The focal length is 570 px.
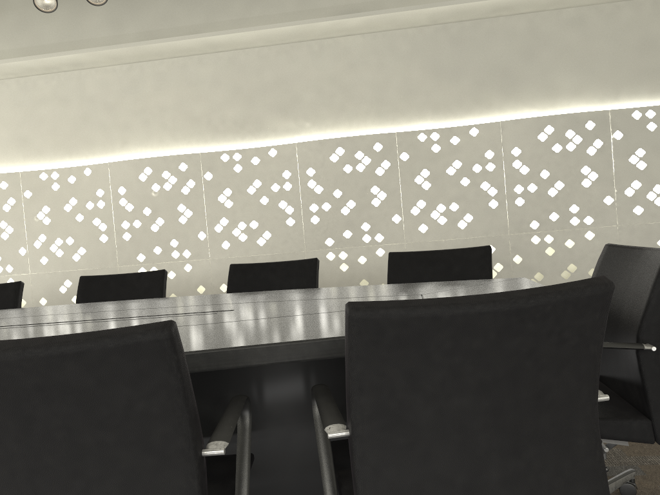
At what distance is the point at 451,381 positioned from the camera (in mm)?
849

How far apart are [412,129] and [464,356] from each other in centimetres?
272

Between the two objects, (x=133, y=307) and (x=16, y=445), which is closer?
(x=16, y=445)

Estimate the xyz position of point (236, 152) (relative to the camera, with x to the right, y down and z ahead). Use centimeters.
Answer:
(-57, -58, 348)

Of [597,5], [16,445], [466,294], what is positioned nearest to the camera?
[16,445]

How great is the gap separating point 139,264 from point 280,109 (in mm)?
1306

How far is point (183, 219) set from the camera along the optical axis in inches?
141

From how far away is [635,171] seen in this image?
3196mm

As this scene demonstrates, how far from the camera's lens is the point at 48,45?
12.0ft

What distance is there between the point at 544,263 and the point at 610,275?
1738mm

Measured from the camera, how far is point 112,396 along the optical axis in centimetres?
79

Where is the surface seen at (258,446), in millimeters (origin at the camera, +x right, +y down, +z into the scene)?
(-173, 484, 1391)

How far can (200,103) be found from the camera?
3.55 m

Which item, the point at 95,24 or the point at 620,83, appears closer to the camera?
the point at 620,83

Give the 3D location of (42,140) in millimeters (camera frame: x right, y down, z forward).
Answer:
(-1854, -687, 3683)

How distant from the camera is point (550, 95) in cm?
330

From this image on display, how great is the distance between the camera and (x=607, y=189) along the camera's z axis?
10.6ft

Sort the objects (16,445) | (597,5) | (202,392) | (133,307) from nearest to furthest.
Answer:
(16,445) → (202,392) → (133,307) → (597,5)

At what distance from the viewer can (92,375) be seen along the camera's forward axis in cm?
78

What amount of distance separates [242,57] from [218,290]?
144 centimetres

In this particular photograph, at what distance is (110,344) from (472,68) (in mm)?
3059

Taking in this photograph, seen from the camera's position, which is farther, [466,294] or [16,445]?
[466,294]

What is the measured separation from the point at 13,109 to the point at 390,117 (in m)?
2.43
